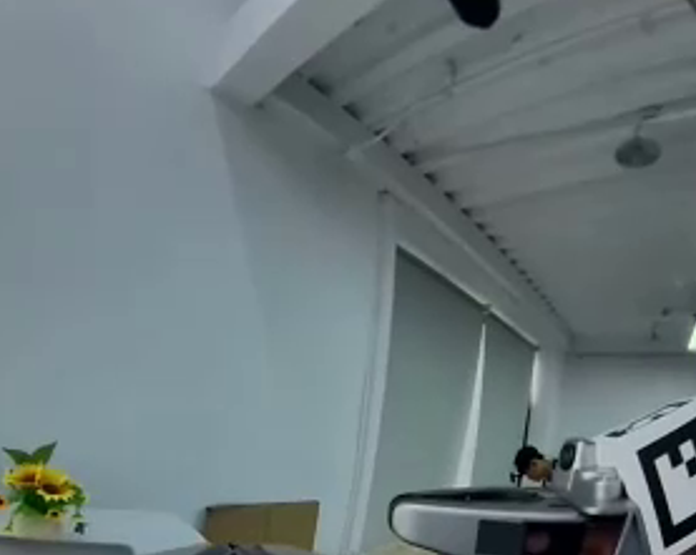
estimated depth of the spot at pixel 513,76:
5.8 feet.
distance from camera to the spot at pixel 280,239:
5.4 feet.
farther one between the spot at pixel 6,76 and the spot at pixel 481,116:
The spot at pixel 481,116.
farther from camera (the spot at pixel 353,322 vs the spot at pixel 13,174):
The spot at pixel 353,322.
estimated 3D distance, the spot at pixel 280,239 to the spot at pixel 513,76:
4.3 feet.
